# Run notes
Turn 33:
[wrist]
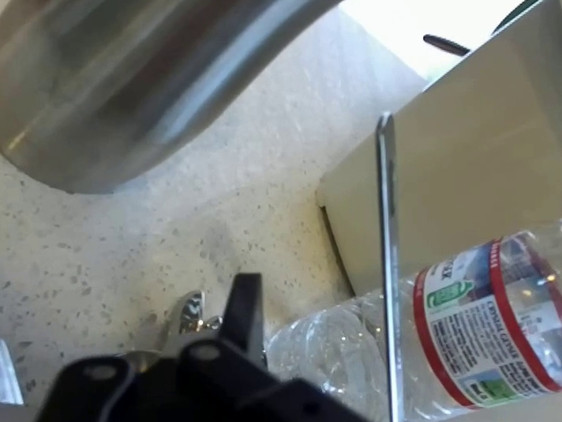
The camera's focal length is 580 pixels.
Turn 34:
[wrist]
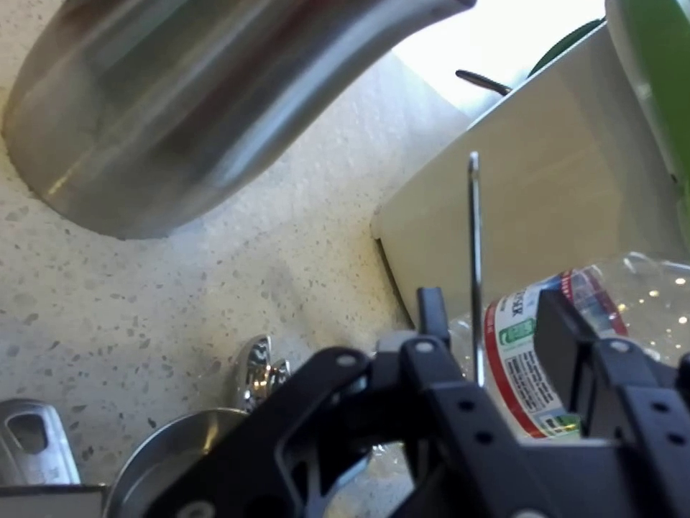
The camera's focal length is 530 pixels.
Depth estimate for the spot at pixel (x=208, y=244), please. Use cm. Looks like 25.0 centimetres.
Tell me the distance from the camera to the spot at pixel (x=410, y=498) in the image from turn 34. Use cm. I'd estimate 8.3 centimetres.
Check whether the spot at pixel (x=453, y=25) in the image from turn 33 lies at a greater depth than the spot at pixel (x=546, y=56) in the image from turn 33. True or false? true
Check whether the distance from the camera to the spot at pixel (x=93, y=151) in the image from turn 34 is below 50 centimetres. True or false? true
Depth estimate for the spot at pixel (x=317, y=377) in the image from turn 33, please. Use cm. I'd estimate 26.6 centimetres.
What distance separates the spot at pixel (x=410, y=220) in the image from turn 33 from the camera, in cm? Somewhere near 33.2 centimetres.
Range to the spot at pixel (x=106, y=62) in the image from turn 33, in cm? 19.9 centimetres from the camera.
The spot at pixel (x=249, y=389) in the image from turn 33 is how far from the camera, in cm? About 9.8 centimetres.
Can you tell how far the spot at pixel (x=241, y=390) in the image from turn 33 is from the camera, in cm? It's roughly 9.8 centimetres from the lens.
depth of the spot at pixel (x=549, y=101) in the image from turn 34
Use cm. 27.5 centimetres or so.
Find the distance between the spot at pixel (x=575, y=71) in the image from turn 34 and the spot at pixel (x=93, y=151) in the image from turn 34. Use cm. The distance is about 22.6 centimetres.
